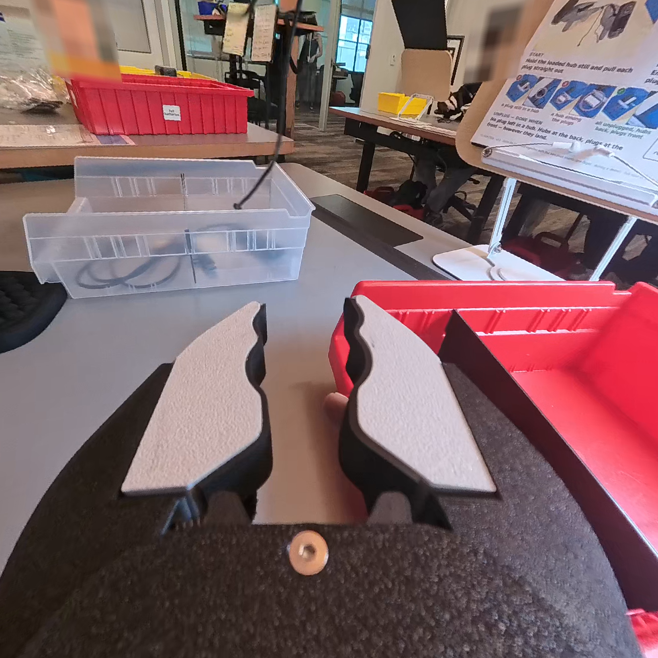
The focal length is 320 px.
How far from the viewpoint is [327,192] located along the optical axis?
0.75 metres

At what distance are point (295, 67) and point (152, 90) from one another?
122.18 inches

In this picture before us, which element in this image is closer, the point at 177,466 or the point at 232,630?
the point at 232,630

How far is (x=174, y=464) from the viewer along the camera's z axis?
64mm

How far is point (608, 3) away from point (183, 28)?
5.90 m

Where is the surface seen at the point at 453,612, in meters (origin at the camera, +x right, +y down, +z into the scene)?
(0.017, 0.038, 0.045)

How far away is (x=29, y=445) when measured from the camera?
0.721 ft

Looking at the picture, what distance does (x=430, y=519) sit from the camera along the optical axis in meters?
0.07

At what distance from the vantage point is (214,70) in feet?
14.83

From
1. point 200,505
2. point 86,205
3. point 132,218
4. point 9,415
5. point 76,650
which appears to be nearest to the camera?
point 76,650

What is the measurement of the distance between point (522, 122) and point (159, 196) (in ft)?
1.68

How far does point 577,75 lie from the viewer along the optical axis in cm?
38.3

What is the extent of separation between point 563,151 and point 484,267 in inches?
7.14

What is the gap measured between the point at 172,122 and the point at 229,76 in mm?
3766

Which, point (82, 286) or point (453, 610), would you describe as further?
point (82, 286)

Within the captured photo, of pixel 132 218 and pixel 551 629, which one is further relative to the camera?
pixel 132 218

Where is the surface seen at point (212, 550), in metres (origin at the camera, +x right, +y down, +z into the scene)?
(-0.018, 0.034, 0.049)

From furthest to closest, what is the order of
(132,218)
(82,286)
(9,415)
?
(82,286)
(132,218)
(9,415)

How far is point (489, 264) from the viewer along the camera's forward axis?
54.7cm

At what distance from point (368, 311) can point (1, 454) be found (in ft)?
0.91

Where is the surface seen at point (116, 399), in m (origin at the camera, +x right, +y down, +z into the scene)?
(-0.177, 0.059, 0.258)

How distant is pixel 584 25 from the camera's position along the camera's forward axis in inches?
14.97

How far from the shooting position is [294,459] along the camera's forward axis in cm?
24.3
